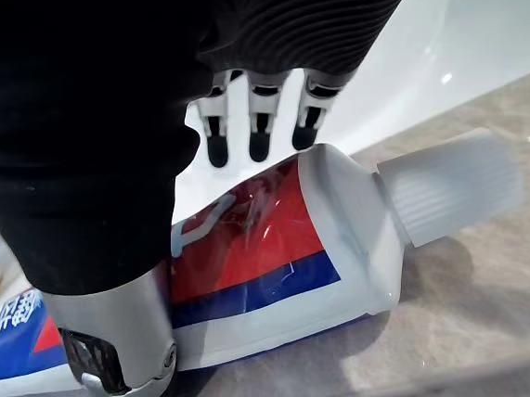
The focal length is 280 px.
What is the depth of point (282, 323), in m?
0.080
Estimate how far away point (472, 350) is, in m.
0.085
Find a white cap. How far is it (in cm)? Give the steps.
Pixel: (446, 187)
Edges: (395, 206), (513, 161)
Size in the image = √((513 - 395)² + (206 - 161)²) = 126 px
Real size ≈ 3.9 cm
Distance = focal length · real size / size in the image = 280 · 3.9 / 126 = 8.7 cm
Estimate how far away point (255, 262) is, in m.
0.084
